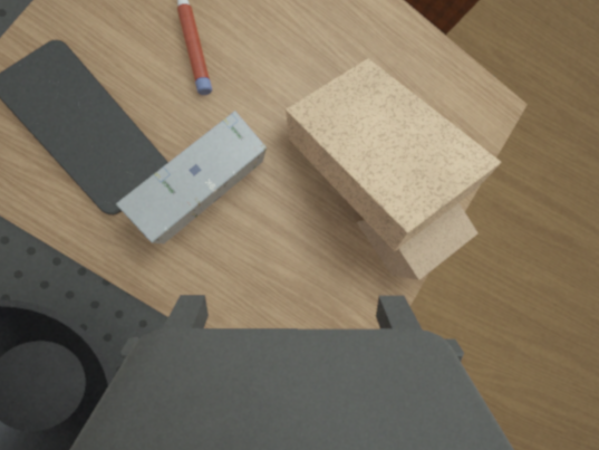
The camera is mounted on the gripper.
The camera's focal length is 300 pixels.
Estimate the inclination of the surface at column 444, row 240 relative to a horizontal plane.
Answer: Roughly 0 degrees.
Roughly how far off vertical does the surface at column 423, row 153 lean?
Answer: Roughly 65 degrees.
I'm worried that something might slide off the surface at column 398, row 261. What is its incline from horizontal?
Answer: Roughly 90 degrees.
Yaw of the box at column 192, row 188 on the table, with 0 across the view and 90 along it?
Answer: Roughly 42 degrees.
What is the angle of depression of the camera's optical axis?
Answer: Roughly 78 degrees.
